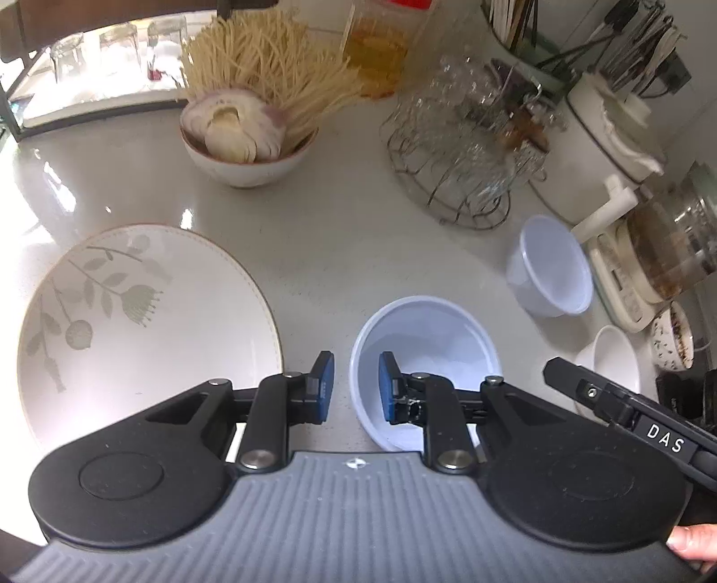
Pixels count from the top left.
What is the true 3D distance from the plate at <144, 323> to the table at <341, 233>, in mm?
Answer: 182 millimetres
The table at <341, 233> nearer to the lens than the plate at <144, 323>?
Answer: nope
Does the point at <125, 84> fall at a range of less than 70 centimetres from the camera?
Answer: yep
